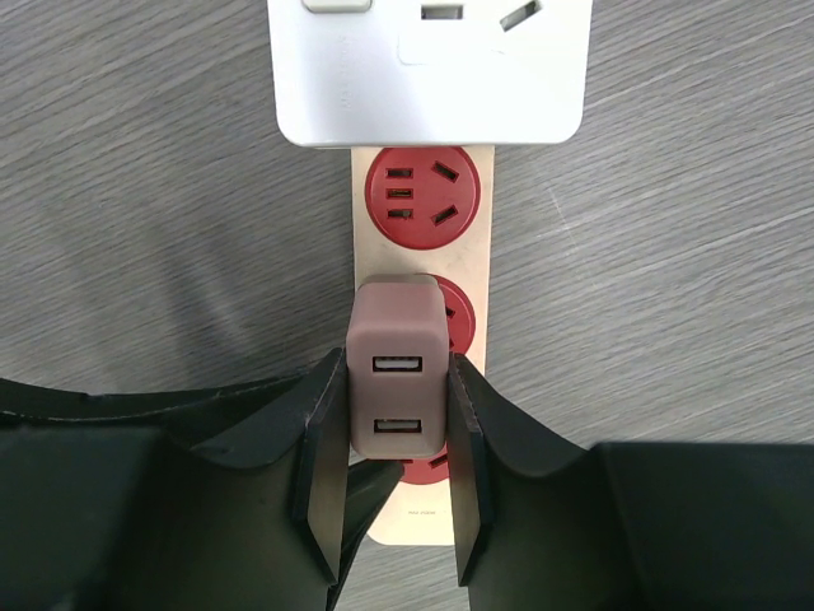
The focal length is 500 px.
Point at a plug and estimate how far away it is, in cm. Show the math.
Position in the image: (397, 331)
Endpoints: (347, 367), (447, 367)
Size in pixels = 447 - 347 = 100 px
True size ≈ 2.5 cm
Distance = focal length * true size / size in pixels = 500 * 2.5 / 100 = 12.5 cm
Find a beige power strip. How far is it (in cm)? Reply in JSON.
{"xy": [416, 514], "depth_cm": 18.7}
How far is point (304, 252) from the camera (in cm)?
20.0
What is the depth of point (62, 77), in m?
0.19
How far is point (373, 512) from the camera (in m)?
0.17
